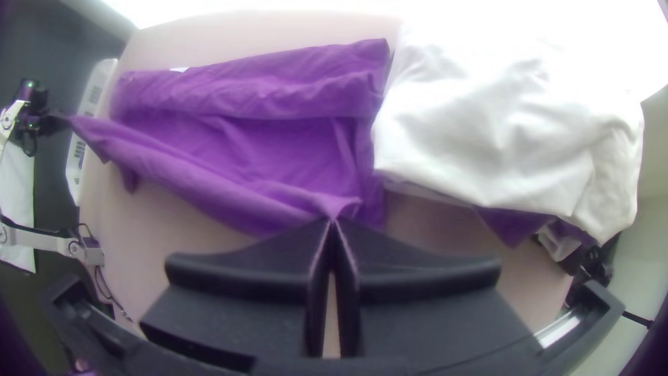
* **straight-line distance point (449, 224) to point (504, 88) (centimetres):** 16
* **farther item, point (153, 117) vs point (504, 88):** point (153, 117)
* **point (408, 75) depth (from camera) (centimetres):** 15
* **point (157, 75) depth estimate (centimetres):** 33
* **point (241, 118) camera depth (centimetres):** 27
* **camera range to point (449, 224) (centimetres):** 23
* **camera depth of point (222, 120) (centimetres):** 28
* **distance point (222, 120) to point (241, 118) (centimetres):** 3
